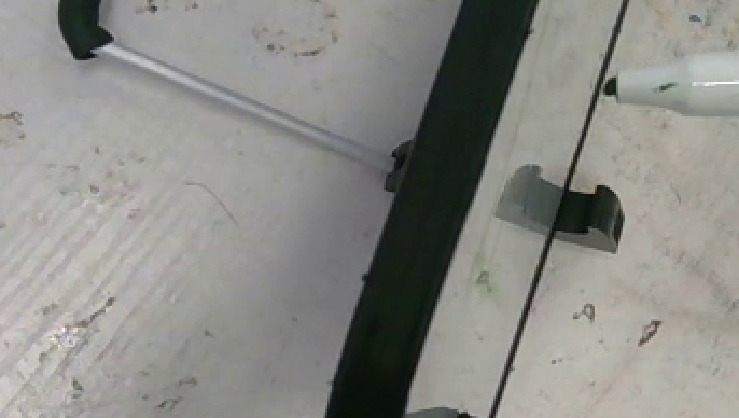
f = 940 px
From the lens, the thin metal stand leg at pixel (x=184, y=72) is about 11 in away.
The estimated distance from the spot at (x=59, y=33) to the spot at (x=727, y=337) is 9 in.
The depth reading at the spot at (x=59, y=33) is 11 in.
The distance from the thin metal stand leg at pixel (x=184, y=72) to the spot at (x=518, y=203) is 4 in.
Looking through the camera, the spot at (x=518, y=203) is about 12 in away.
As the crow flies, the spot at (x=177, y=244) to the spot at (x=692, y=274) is 7 in.
